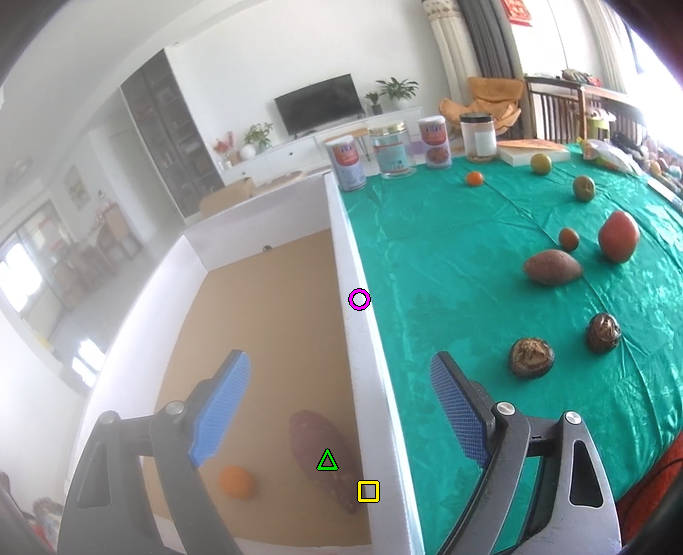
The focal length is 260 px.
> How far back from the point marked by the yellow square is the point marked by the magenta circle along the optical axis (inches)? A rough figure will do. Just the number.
3
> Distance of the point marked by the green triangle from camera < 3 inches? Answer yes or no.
no
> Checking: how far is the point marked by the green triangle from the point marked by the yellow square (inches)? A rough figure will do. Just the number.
3
